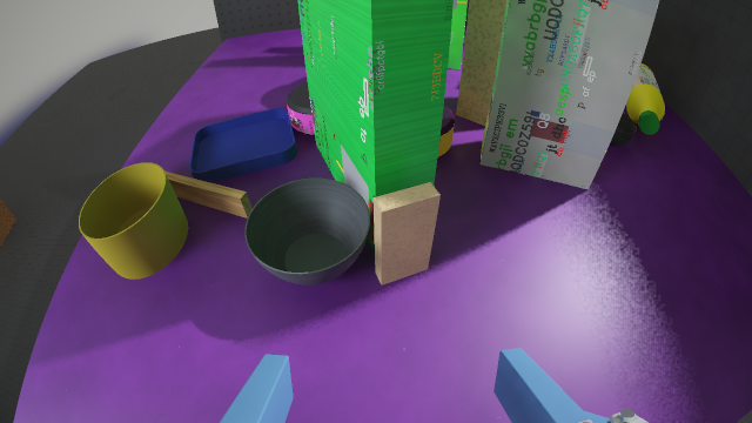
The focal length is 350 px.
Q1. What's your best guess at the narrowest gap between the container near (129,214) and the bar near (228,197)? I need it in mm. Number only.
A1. 12

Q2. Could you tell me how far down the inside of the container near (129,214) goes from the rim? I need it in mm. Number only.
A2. 49

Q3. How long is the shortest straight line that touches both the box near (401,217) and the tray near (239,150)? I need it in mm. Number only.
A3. 156

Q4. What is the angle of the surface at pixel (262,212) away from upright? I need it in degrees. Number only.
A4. 14

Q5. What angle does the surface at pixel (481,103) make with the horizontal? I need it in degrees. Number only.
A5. 90

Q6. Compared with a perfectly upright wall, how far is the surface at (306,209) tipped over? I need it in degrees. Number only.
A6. 27

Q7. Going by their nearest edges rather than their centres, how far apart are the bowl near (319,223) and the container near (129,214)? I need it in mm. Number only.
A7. 76

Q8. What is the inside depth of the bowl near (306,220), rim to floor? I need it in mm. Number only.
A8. 41

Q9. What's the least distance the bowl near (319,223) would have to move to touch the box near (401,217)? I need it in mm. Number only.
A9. 4

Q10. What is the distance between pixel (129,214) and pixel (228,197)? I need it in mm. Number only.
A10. 118

